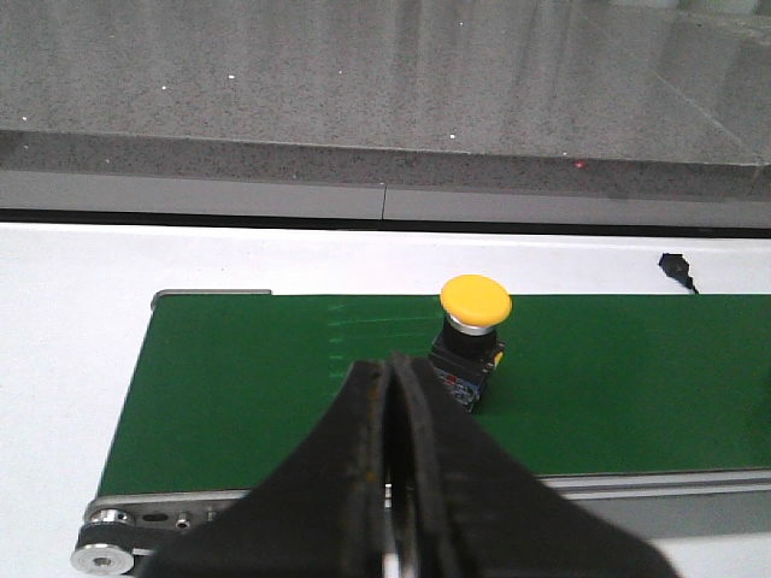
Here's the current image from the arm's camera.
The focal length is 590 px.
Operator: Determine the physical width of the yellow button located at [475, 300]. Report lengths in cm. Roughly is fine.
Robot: 4
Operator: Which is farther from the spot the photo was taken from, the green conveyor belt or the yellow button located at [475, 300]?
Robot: green conveyor belt
